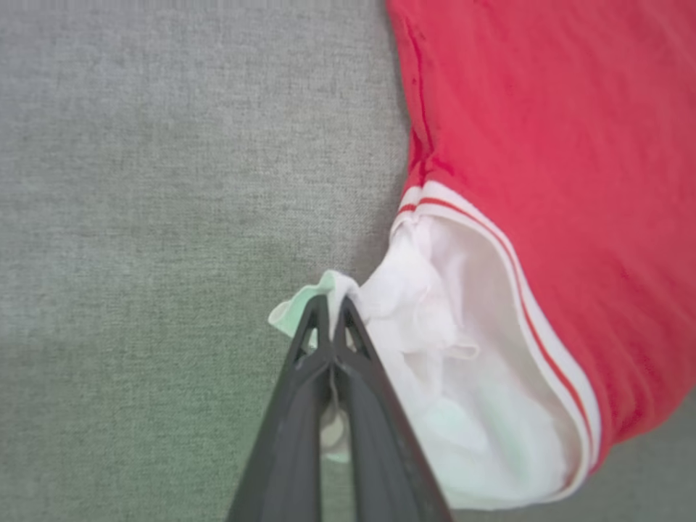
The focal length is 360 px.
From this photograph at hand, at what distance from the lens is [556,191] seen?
16.8 centimetres

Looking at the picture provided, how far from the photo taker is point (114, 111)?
0.418ft

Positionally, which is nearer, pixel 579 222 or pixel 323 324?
pixel 323 324

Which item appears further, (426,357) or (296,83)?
(296,83)

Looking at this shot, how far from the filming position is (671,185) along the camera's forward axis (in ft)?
0.601

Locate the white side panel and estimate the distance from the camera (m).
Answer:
(450, 377), 0.123 m

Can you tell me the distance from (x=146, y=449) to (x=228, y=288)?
2.52 inches

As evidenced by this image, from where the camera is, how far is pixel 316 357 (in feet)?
0.249

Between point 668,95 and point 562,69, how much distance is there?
67 millimetres

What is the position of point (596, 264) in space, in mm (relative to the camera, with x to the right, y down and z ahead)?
(114, 2, 166)

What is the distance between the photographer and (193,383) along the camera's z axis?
0.418ft

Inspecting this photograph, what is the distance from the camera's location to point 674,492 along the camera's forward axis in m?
0.174

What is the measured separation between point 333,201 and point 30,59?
0.424ft

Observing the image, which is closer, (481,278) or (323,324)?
(323,324)

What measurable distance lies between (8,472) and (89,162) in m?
0.113

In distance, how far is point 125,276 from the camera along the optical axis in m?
0.124

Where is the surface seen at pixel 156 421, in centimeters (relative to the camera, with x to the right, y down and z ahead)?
(-6.8, 5.8, 12.4)

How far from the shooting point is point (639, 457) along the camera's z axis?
16.8cm
